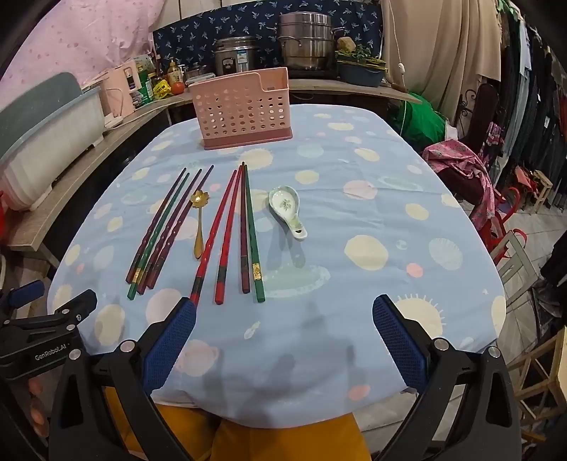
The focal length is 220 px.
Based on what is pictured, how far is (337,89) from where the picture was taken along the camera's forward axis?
0.71 meters

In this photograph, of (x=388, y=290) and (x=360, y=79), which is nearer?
(x=388, y=290)

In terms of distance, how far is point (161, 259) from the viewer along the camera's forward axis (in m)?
0.23

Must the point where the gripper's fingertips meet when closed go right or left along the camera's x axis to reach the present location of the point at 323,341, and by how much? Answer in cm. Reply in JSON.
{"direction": "right", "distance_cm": 3.0}

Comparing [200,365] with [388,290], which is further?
[388,290]

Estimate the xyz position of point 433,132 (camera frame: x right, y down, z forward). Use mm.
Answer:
(757, -537, 832)

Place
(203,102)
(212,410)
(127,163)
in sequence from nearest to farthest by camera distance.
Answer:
(212,410) < (203,102) < (127,163)

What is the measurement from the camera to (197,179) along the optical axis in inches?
13.13

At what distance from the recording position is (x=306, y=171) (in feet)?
1.05

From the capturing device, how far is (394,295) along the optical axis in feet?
0.60

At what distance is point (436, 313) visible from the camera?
0.16 m

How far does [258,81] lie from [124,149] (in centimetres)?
62.0

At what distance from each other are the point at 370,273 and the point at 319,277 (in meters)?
0.05

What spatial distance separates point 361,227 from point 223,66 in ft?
3.60

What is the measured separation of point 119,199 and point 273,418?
422 millimetres

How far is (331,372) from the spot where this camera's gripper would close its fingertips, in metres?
0.08

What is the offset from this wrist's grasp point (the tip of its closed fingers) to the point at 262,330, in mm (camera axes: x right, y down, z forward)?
(-20, 41, 45)

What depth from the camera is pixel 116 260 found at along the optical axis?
9.13 inches

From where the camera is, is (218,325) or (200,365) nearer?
(200,365)

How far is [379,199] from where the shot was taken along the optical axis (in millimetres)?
272

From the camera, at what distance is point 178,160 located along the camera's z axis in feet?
1.27

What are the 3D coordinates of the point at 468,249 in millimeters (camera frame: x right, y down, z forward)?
(233, 14, 207)

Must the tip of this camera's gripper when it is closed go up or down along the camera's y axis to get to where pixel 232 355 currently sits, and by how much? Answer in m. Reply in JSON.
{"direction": "down", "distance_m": 0.060}

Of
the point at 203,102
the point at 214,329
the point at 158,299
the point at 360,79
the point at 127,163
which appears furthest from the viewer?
the point at 360,79

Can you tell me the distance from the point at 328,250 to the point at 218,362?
0.15 m

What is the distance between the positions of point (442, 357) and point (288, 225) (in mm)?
208

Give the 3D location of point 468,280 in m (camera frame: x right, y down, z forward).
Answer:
(0.207, 0.048, 0.180)
